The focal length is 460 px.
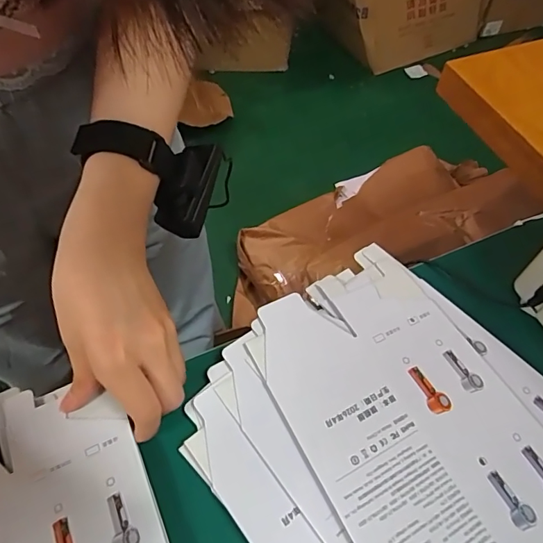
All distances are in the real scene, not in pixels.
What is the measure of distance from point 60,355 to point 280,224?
2.110 feet

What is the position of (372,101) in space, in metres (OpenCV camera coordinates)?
(0.383, -0.644, 1.685)

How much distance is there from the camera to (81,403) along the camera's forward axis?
0.980 feet

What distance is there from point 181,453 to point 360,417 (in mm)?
112

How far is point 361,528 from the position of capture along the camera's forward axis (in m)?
0.246

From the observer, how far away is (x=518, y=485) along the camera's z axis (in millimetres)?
260

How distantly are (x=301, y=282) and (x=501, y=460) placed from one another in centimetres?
80.7

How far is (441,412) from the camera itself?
11.16 inches

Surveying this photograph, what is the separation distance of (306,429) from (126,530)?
0.114m

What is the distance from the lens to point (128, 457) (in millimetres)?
287

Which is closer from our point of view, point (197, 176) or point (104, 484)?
point (104, 484)

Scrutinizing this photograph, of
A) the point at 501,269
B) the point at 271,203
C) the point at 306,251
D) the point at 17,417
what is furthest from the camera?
the point at 271,203

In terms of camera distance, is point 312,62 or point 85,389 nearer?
point 85,389

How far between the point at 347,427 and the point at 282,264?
821 millimetres

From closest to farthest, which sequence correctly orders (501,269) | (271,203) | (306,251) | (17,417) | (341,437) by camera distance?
(341,437)
(17,417)
(501,269)
(306,251)
(271,203)

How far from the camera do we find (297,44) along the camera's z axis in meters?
1.873

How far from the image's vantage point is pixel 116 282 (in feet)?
0.898

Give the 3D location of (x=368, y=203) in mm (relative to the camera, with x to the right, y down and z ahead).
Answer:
(253, -178, 1168)

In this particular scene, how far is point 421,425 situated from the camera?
0.276 meters

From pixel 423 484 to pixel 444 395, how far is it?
5.7 cm

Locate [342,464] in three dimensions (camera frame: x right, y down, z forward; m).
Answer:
(0.041, 0.111, 0.266)

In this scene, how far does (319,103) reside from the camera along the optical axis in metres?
1.762

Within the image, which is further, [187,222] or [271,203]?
[271,203]
